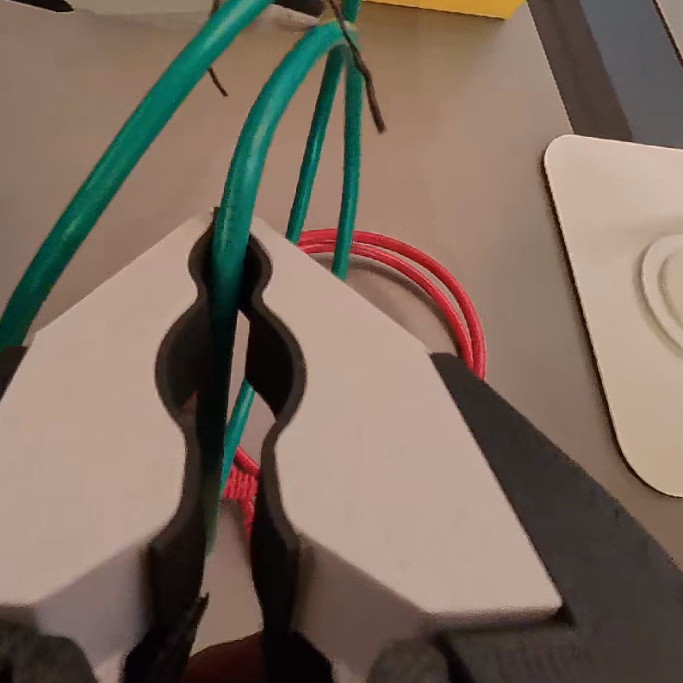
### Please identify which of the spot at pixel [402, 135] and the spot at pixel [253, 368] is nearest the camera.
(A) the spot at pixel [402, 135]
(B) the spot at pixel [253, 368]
B

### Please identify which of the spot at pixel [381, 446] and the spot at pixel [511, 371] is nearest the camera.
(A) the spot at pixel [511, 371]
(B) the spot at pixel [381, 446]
B

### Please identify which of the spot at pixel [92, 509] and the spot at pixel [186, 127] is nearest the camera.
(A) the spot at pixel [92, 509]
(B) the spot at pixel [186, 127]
A

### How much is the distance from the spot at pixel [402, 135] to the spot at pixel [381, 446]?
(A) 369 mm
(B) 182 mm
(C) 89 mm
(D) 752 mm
A

